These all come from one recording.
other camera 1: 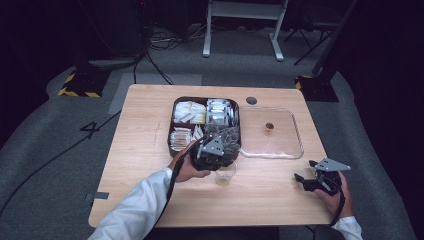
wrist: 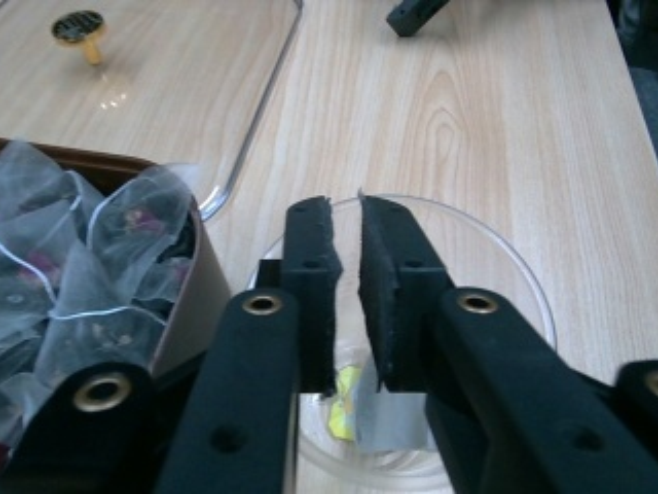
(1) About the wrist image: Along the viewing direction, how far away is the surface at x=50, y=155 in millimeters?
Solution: 165
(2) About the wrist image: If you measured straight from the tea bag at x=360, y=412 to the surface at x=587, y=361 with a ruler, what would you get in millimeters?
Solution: 110
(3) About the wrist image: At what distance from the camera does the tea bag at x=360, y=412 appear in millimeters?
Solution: 150
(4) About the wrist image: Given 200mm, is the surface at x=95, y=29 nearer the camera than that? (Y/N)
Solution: N
